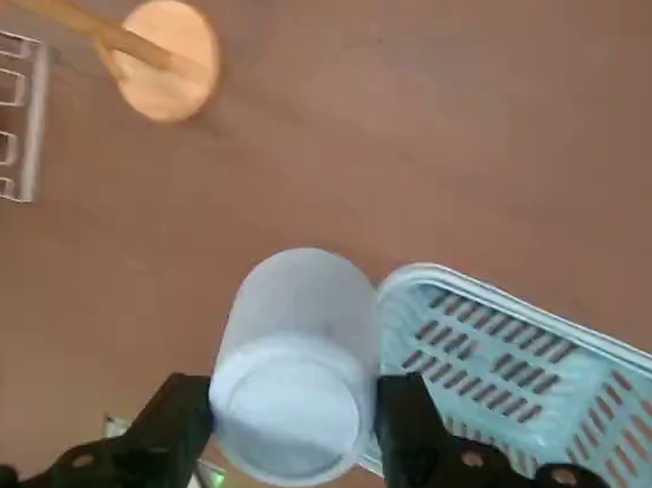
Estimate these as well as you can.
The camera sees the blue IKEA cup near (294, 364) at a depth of 11.8 cm.
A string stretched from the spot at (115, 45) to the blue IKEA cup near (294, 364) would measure 49.1 cm.
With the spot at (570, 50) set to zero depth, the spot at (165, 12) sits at 9.4 cm.
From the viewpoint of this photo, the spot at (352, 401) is 12.1 cm away.
